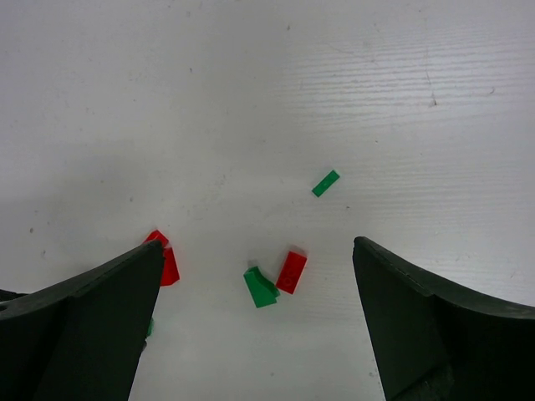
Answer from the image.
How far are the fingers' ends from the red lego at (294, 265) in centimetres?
about 12.8 centimeters
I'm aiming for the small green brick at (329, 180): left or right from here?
right
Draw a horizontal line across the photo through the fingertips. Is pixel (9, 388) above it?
no
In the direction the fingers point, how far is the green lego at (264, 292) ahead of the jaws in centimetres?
about 3.9 centimeters
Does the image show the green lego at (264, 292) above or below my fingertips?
below
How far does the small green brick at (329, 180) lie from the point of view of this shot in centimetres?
about 26.0 centimeters
